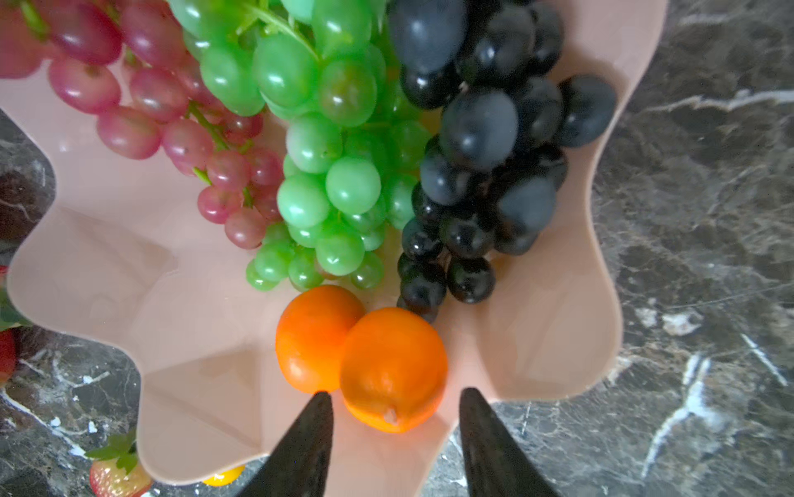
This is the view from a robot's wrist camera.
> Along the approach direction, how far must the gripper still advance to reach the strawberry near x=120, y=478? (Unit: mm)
40
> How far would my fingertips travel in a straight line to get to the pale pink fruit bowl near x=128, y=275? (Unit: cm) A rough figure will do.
15
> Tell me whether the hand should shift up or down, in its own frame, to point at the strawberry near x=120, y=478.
down
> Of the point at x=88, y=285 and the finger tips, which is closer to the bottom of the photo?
the finger tips
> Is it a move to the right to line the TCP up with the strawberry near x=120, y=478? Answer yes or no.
no
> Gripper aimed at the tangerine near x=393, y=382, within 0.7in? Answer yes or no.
yes
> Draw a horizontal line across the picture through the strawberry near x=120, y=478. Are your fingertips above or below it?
above
